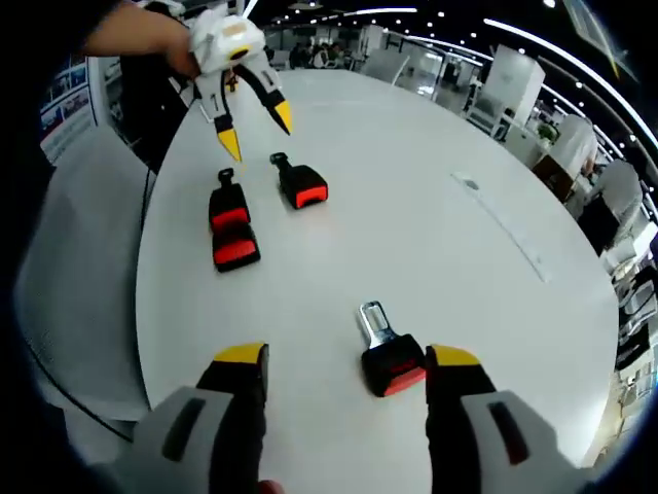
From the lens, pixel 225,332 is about 0.177 m away.
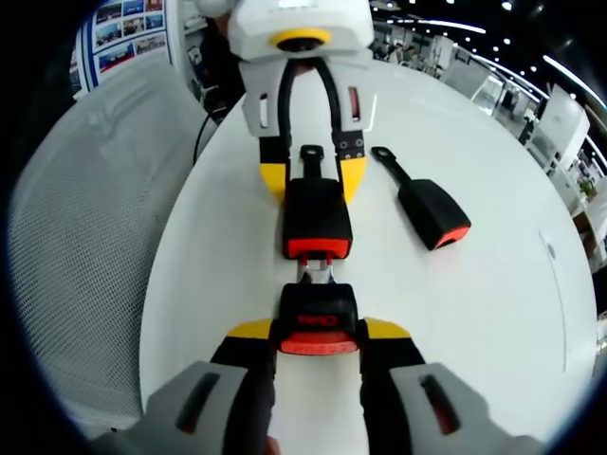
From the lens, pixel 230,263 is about 0.150 m away.
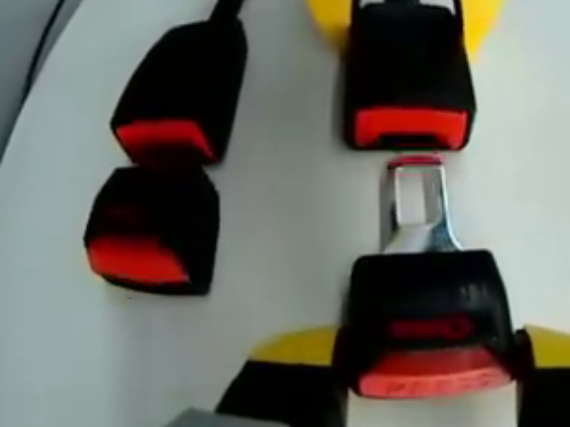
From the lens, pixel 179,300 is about 0.153 m away.
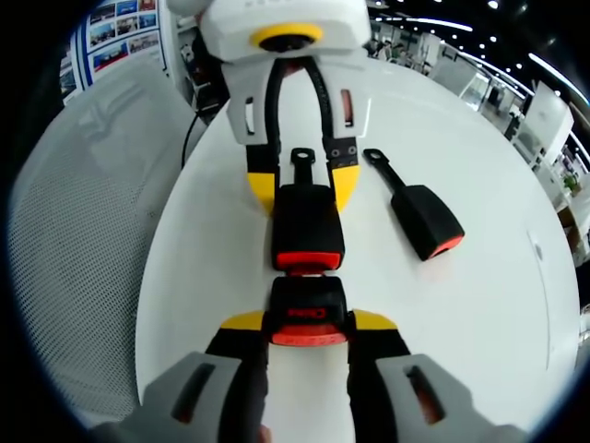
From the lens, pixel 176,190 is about 0.189 m away.
